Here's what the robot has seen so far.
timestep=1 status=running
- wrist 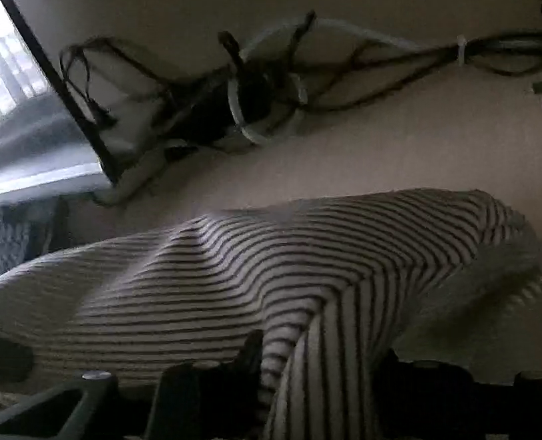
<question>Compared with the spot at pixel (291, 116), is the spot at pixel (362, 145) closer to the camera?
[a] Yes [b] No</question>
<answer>a</answer>
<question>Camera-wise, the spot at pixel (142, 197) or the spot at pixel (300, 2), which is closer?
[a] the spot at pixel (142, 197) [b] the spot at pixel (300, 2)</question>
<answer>b</answer>
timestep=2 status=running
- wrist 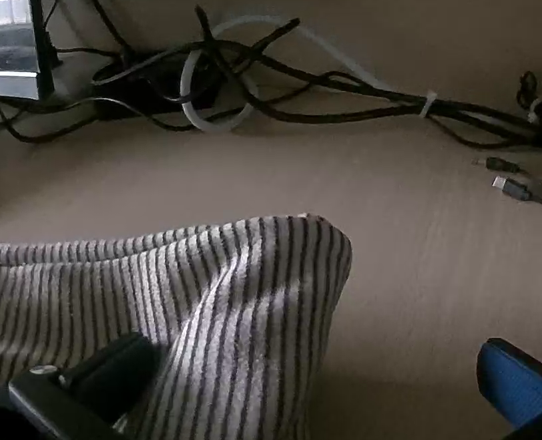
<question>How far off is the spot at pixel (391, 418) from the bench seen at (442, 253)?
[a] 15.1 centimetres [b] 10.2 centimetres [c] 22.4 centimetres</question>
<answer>b</answer>
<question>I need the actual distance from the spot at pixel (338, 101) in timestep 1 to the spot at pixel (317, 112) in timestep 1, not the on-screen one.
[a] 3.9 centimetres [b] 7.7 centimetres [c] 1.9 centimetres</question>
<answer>c</answer>
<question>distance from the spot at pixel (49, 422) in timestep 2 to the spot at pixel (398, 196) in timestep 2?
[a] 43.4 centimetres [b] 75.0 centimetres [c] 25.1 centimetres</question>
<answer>c</answer>
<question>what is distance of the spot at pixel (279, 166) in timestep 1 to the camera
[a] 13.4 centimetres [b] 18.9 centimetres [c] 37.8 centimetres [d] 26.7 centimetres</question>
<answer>c</answer>
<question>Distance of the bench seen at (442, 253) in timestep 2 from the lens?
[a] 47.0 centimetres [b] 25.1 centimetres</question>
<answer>b</answer>
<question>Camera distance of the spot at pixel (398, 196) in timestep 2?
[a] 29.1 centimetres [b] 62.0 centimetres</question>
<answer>a</answer>
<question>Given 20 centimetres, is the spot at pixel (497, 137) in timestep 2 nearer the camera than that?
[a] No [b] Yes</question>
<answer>a</answer>
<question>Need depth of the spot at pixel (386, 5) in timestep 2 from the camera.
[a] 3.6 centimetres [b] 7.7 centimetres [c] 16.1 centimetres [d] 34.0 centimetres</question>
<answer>d</answer>
